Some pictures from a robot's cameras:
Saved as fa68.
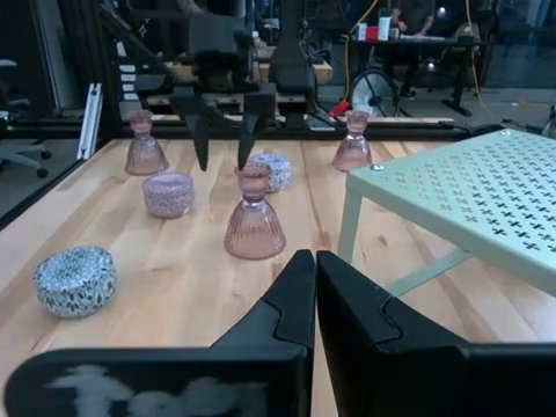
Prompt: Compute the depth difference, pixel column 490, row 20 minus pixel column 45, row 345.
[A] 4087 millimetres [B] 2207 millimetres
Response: [A]

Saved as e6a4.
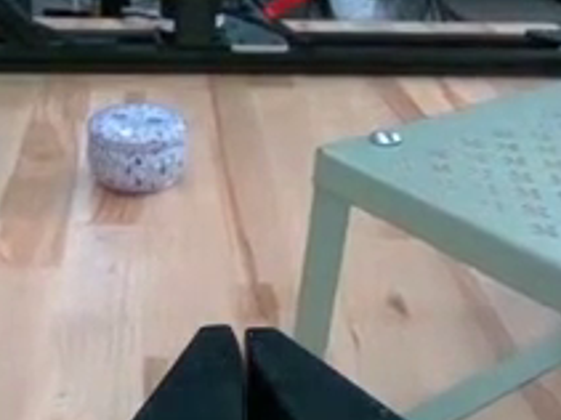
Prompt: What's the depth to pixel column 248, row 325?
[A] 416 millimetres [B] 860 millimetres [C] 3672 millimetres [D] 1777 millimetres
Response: [A]

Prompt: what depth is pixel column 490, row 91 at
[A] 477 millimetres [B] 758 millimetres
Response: [B]

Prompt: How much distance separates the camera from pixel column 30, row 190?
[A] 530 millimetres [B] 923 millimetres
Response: [A]

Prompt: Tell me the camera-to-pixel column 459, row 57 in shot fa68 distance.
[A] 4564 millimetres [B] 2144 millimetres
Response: [A]

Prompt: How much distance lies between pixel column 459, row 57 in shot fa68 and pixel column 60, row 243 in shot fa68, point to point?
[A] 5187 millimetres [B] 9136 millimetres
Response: [A]

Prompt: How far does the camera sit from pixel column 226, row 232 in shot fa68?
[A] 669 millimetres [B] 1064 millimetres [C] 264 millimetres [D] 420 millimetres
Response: [D]

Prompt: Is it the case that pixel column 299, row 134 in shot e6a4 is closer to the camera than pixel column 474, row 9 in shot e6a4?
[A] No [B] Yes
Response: [B]

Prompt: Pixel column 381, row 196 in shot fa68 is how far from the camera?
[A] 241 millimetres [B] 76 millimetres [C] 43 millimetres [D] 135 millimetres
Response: [A]

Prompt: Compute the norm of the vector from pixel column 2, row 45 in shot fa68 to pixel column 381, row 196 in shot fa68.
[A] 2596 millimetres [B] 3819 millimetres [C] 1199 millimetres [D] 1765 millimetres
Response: [B]

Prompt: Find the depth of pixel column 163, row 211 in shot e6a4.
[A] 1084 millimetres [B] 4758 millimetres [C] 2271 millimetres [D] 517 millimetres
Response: [D]

